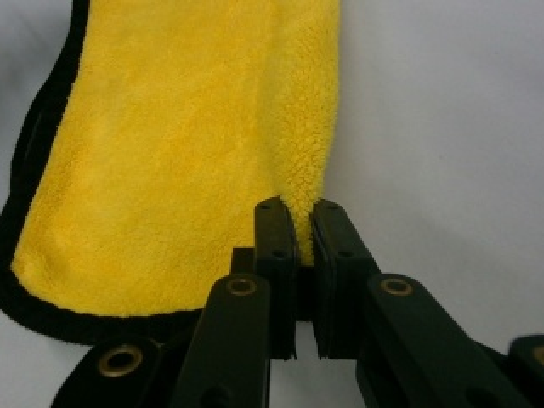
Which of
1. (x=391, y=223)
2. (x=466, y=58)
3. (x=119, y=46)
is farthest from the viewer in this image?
(x=119, y=46)

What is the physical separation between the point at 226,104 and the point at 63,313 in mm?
106

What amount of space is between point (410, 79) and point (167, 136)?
0.108 m

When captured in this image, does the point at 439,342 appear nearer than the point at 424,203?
Yes

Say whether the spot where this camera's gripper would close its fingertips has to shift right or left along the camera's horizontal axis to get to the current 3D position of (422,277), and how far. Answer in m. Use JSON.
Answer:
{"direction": "right", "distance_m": 0.043}

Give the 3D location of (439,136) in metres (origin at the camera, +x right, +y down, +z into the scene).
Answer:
(0.063, -0.025, 0.140)

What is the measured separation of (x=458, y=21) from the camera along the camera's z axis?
161 mm

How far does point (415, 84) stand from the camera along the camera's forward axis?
153mm

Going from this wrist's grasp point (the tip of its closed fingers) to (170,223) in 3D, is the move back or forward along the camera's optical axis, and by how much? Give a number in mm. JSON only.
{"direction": "forward", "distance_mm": 26}

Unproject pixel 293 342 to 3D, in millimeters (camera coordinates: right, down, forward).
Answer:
(4, 29, 78)

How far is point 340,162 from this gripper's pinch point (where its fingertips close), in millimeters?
46

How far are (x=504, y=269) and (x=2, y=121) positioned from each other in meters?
0.269

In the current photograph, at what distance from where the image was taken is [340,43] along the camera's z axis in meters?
0.174

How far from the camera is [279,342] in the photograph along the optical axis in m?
0.077

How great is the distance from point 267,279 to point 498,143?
107 mm

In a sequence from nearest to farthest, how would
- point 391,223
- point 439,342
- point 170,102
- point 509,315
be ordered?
point 439,342 → point 509,315 → point 391,223 → point 170,102

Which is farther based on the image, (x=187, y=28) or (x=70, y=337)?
(x=187, y=28)

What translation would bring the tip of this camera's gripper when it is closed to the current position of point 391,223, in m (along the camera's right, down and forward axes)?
(0.036, 0.000, 0.019)

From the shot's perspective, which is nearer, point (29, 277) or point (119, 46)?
point (29, 277)

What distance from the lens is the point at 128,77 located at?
0.188 metres

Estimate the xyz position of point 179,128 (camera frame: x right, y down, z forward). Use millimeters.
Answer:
(-42, -34, 166)

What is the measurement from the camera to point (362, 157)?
5.72 inches

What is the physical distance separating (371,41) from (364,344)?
14.3cm

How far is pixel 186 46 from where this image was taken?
0.188 meters

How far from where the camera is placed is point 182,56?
18.5 cm

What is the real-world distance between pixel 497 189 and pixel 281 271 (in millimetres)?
92

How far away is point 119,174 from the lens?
163 millimetres
